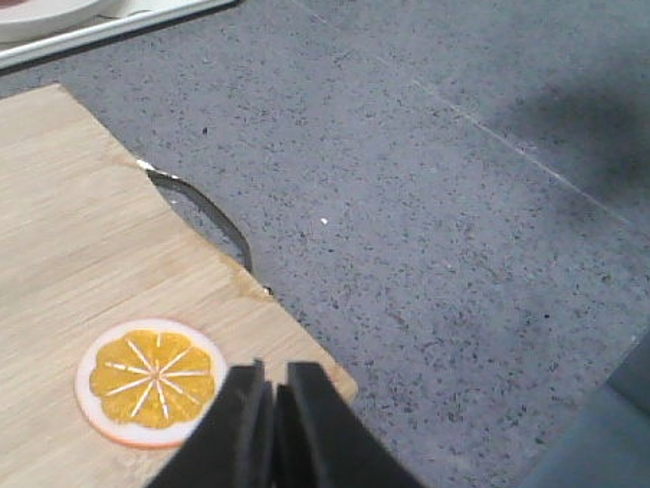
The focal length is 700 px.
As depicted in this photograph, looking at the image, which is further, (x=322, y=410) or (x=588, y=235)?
(x=588, y=235)

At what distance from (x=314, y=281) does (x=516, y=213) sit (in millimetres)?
137

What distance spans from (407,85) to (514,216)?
0.414ft

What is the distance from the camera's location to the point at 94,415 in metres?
0.25

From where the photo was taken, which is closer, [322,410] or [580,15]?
[322,410]

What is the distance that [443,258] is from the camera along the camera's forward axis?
1.234 ft

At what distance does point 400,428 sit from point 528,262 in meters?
0.13

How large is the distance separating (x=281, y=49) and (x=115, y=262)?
232 mm

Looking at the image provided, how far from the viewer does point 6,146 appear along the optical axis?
0.34 m

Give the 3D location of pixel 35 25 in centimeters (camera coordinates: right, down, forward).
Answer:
(-16.8, -12.7, 40.0)

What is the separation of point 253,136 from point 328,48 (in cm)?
11.8

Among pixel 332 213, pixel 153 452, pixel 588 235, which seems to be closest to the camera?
pixel 153 452

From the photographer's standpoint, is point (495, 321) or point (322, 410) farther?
point (495, 321)

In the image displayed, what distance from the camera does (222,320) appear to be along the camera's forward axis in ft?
0.98

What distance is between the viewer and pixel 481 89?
49.7 centimetres

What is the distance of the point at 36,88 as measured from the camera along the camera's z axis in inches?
15.86

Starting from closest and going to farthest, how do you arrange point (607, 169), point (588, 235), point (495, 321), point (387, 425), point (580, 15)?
1. point (387, 425)
2. point (495, 321)
3. point (588, 235)
4. point (607, 169)
5. point (580, 15)

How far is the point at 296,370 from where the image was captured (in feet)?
0.39

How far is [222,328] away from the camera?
296mm

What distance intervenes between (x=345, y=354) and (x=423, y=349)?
3.8 cm

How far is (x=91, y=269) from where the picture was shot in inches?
11.92

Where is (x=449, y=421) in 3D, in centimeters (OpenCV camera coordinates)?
(5.3, 7.6, 30.9)

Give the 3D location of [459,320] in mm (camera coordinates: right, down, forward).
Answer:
(65, 37, 349)
